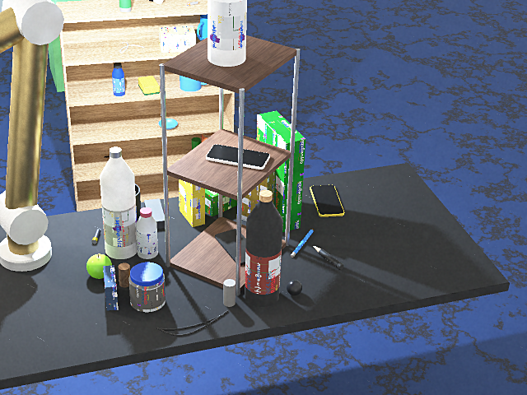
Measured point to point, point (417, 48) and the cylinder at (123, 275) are 11 ft apart.
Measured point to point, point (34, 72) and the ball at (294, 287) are 3 ft apart.
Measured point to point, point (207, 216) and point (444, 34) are 10 ft apart.
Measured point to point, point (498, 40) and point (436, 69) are 2 ft apart.
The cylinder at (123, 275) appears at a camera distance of 8 ft.
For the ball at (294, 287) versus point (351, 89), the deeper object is point (351, 89).
